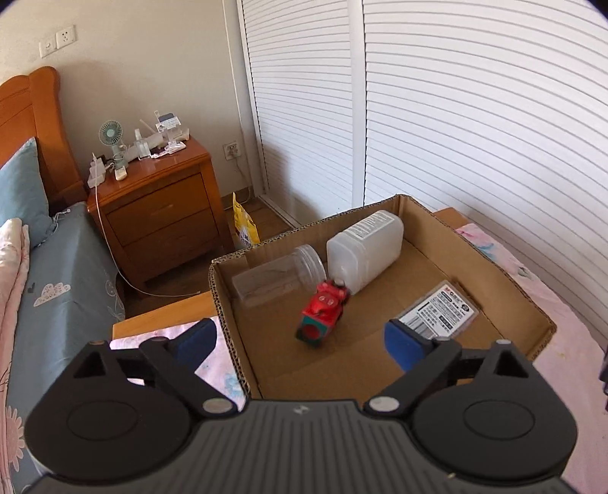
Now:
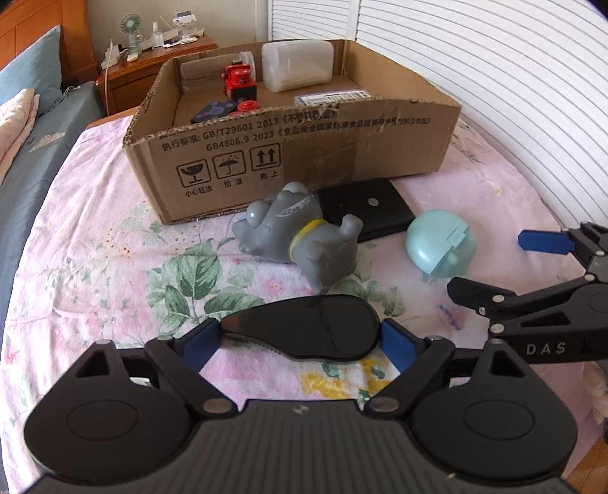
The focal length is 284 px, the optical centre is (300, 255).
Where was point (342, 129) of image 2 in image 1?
hidden
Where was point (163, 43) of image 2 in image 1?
[150, 152]
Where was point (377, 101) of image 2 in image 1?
hidden
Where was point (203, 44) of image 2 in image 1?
[195, 155]
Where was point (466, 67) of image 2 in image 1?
[501, 175]
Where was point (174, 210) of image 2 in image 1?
out of view
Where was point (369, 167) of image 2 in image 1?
hidden
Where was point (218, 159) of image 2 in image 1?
hidden
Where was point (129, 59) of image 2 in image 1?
[118, 177]
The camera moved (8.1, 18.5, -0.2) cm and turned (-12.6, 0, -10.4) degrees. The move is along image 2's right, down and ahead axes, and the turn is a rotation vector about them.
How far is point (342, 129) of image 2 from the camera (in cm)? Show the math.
Same point in image 1: hidden, so can't triangulate
Estimated depth ≈ 17.4 cm
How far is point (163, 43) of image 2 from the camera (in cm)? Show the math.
Same point in image 1: (150, 152)
Lens distortion: too large to triangulate
Estimated depth ≈ 83.3 cm
